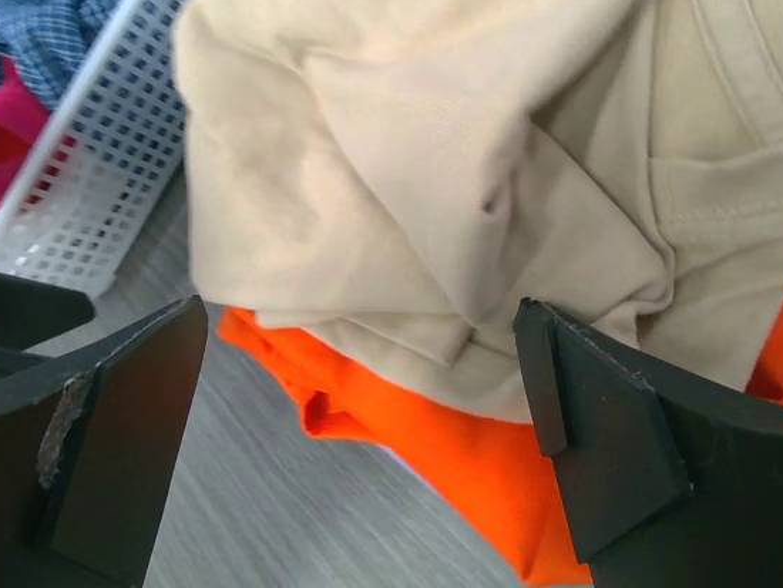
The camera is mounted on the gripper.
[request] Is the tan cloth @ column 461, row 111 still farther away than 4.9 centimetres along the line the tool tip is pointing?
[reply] nope
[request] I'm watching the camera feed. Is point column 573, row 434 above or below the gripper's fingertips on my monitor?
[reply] below
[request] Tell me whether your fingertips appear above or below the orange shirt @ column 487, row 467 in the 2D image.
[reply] above
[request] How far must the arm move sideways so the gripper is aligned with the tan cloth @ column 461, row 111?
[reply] right 26 millimetres
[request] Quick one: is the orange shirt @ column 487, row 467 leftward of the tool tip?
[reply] nope
